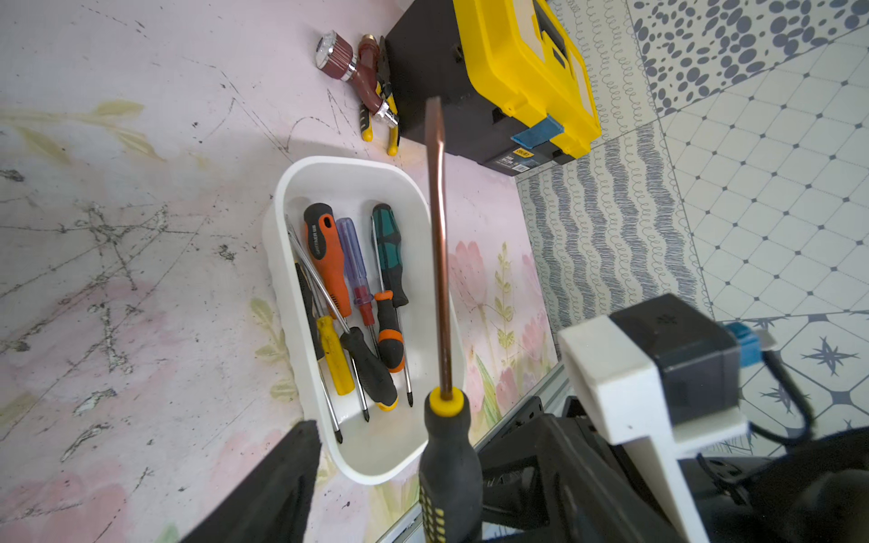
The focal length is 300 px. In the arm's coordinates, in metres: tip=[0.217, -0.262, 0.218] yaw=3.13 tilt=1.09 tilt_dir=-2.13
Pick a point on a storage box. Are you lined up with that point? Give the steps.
Storage box: at (347, 162)
Spot straight below the gripper: (236, 413)
Offset right in the image: about 0.027 m
Offset up in the image: about 0.189 m
Image right, in the arm's axes = (cos(yaw), sin(yaw)) = (cos(3.13), sin(3.13)) = (-1.000, 0.012)
Image up, in the arm's axes = (-sin(yaw), cos(yaw)) = (-0.012, -1.000)
Move = offset right * image right + offset up * image up = 0.027 * (-1.000, 0.012) + 0.189 * (-0.012, -1.000) = (-0.029, -0.189) m
New position = tip + move = (0.217, -0.262) + (-0.029, -0.189) = (0.188, -0.451) m
Length of the move = sqrt((-0.029)^2 + (-0.189)^2) = 0.191 m
Lined up (within 0.02 m)? 0.191 >= 0.02, so no
